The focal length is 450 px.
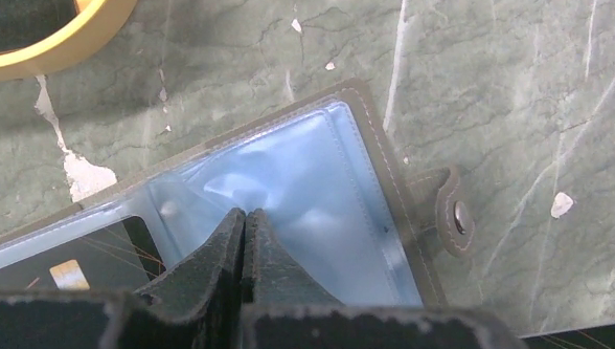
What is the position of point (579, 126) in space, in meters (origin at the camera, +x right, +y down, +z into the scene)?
(0.105, -0.019, 0.183)

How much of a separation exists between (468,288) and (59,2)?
6.90 inches

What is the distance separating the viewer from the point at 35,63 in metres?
0.103

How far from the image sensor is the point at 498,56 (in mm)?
170

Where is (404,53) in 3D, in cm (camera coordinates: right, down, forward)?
(3.4, -4.2, 16.1)

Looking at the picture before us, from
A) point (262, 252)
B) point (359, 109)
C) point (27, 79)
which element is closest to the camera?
point (262, 252)

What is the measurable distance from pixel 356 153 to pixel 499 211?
0.226ft

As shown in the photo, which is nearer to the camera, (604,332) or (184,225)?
(604,332)

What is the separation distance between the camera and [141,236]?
0.139 m

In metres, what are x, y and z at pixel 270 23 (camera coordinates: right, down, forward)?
(-0.012, -0.050, 0.148)

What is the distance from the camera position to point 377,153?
0.536ft

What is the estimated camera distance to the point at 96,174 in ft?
0.465

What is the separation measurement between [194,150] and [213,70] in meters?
0.027

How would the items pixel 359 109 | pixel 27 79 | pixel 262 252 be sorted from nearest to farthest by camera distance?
pixel 262 252, pixel 27 79, pixel 359 109

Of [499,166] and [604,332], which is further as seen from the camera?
[499,166]

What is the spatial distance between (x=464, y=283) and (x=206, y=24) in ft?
0.446

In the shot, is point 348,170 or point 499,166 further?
point 499,166

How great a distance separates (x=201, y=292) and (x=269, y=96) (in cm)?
8.6

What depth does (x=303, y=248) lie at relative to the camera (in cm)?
14.9

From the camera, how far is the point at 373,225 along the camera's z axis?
15.3 cm

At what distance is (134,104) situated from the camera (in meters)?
0.141

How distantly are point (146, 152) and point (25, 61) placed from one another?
0.054 metres

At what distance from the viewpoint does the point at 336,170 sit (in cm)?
14.8
